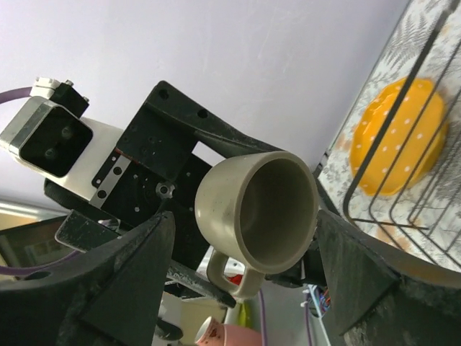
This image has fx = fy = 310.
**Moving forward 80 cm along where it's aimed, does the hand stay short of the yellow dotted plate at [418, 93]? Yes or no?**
no

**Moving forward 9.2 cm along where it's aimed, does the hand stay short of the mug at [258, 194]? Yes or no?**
no

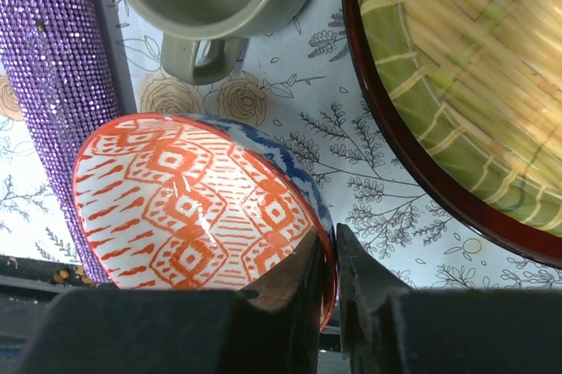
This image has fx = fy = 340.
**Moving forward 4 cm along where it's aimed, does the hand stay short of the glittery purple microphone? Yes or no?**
yes

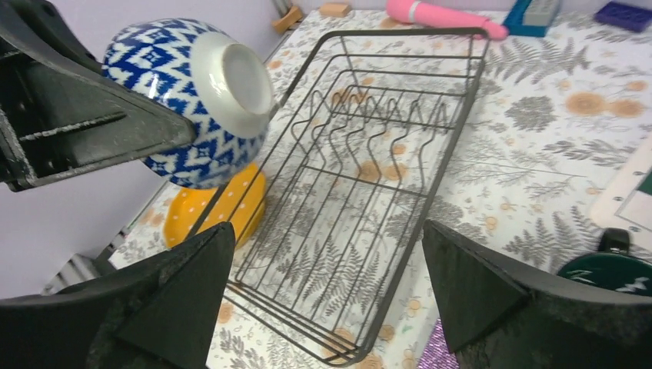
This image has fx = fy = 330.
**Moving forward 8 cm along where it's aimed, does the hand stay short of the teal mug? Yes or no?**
no

